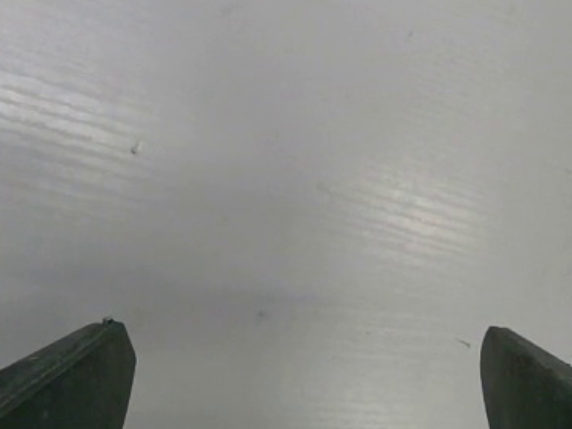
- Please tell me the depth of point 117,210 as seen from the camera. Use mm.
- Around 213 millimeters.
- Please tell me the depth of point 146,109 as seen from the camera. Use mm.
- Around 215 millimeters.
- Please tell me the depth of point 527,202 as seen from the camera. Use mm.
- Around 279 millimeters.
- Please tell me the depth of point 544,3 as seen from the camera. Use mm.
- Around 276 millimeters.
